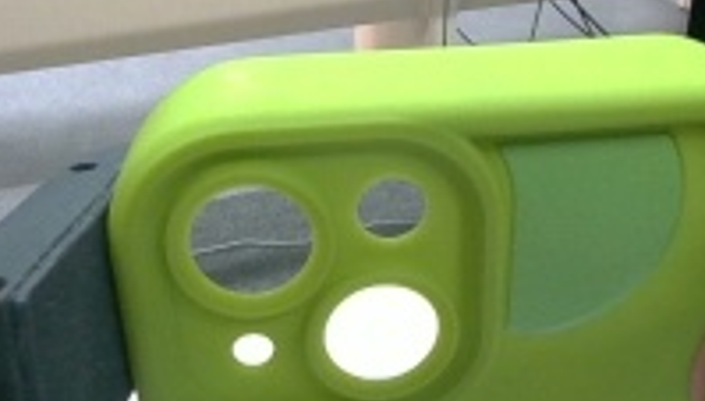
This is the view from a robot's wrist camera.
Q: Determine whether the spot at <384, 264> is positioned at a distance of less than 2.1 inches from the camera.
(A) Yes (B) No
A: B
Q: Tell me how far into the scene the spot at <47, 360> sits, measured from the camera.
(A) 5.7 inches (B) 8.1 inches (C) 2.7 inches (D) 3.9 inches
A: C
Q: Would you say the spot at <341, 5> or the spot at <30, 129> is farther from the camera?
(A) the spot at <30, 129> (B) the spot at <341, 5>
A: A
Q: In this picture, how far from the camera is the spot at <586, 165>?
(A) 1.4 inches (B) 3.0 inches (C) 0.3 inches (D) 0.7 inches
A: B
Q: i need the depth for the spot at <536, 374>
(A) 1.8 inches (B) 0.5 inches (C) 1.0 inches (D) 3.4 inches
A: D
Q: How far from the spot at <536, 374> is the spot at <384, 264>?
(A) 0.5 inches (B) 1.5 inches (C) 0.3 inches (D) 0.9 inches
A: D
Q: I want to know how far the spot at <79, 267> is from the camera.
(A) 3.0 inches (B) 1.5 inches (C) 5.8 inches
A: A
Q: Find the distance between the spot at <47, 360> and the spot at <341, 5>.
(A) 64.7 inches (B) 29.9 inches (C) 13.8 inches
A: A
